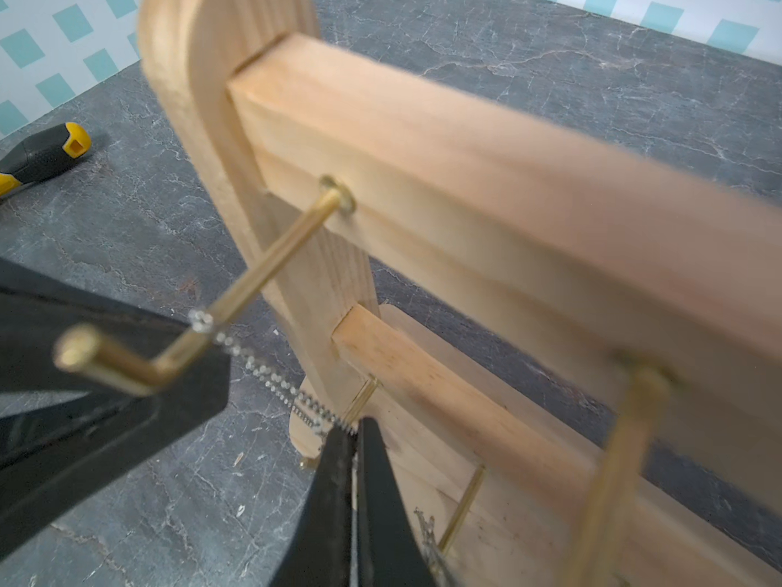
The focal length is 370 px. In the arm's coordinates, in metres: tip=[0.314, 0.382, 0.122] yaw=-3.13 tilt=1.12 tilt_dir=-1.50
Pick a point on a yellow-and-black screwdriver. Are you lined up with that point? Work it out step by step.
Yellow-and-black screwdriver: pixel (41, 157)
Going straight down, the gripper lands at: (379, 501)
Gap right in the image ~ -0.281 m
Gap up in the image ~ 0.230 m
Image right, in the arm's axes = (cos(yaw), sin(yaw)) = (cos(-3.13), sin(-3.13)) = (-1.000, -0.012)
Image up, in the arm's axes = (-sin(yaw), cos(yaw)) = (0.012, -1.000)
Move = gap right * image right + gap up * image up = -0.281 * (-1.000, -0.012) + 0.230 * (0.012, -1.000) = (0.284, -0.227) m
New position = tip + move = (0.314, 0.382) + (0.284, -0.227) = (0.598, 0.155) m
Length of the move = sqrt(0.284**2 + (-0.227)**2) = 0.364 m
Lined up (within 0.02 m)? 0.364 >= 0.02, so no
